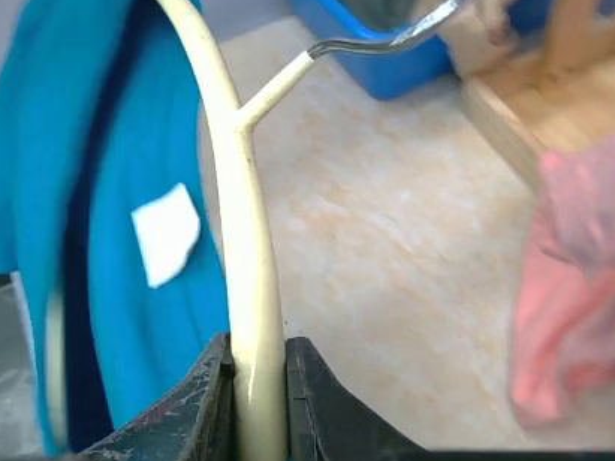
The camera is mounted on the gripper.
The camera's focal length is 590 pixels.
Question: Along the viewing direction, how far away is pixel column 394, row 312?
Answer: approximately 0.611 m

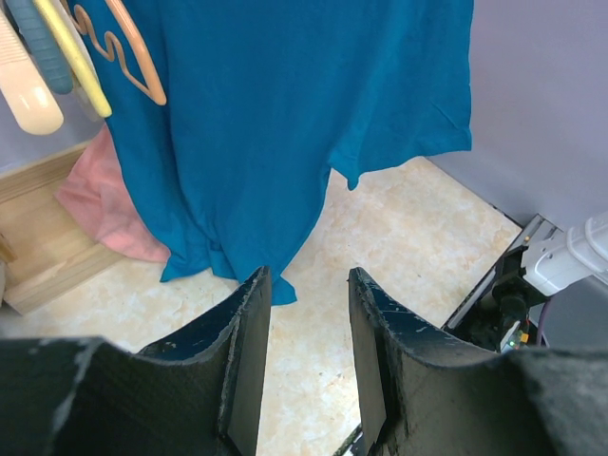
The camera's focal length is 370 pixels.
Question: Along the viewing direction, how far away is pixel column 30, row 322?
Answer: approximately 0.536 m

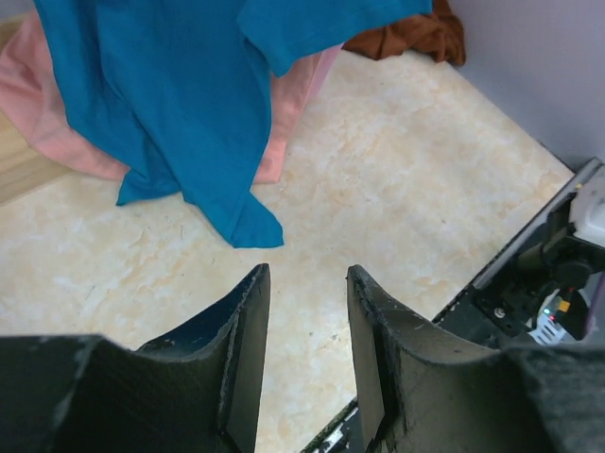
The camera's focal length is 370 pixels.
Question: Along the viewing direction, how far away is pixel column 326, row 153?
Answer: approximately 0.566 m

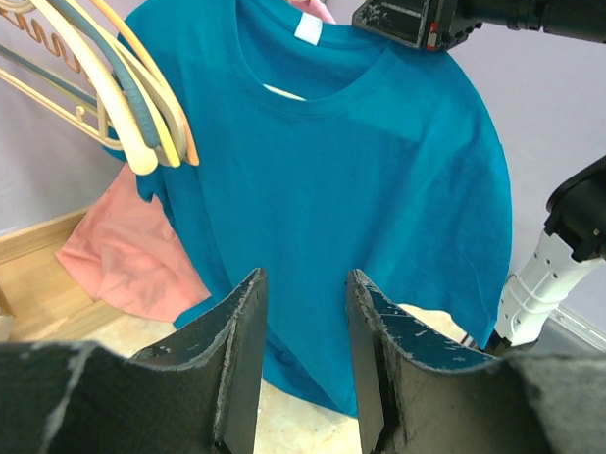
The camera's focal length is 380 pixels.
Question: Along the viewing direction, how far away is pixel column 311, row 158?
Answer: approximately 0.398 m

